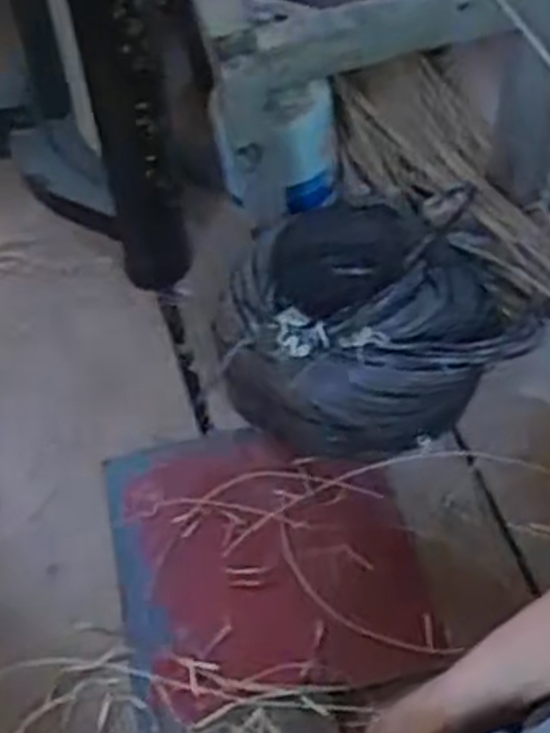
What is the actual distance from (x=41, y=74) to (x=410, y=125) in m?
0.557

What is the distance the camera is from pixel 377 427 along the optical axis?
42.52 inches

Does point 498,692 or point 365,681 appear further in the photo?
point 365,681

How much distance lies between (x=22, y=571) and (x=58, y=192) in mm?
535

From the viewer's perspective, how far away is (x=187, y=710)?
93.3 cm

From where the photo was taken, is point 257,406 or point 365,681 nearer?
point 365,681

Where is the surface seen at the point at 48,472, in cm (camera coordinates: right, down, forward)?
(-25.5, 11.9, 112.9)

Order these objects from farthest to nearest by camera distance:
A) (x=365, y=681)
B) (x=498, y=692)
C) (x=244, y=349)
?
(x=244, y=349) > (x=365, y=681) > (x=498, y=692)

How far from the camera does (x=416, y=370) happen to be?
102.6 centimetres

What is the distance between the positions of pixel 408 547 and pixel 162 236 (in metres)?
0.501

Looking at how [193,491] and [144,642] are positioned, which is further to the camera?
[193,491]

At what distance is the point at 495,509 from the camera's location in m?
1.069

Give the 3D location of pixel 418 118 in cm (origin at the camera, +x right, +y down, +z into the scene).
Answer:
(20.2, -34.9, 140.2)

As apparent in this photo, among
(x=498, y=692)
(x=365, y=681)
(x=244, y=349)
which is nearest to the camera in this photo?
(x=498, y=692)

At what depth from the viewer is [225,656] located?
97.3 centimetres

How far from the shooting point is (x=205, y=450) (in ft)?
3.686

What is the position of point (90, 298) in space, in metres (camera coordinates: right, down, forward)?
(-0.232, -0.086, 1.263)

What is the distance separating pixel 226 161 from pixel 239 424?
0.359 meters

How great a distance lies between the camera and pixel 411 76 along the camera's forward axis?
1.330m

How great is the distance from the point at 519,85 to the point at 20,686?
90.8 centimetres

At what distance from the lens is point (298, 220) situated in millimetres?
1169

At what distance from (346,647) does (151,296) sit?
515 mm

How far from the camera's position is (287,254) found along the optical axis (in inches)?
44.91
